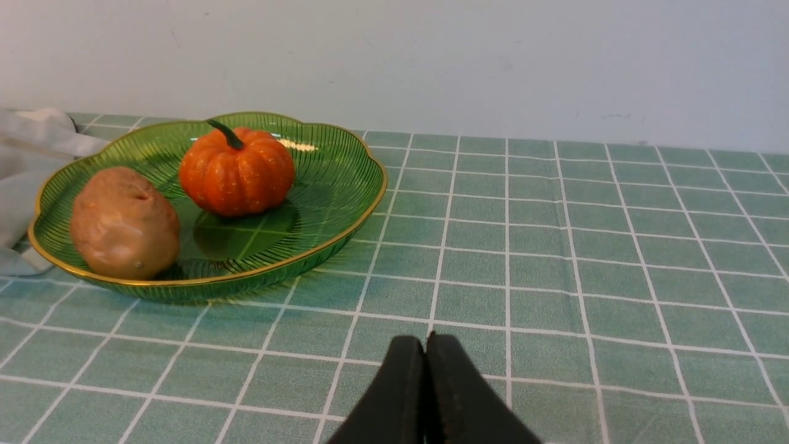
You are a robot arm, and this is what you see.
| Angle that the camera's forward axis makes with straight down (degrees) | 56 |
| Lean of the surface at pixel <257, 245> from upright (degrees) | 89 |
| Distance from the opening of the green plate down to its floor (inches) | 1.5 |
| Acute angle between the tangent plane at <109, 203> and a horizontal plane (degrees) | 21 |
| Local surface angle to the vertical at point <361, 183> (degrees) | 41 |
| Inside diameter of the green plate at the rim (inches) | 8.9 |
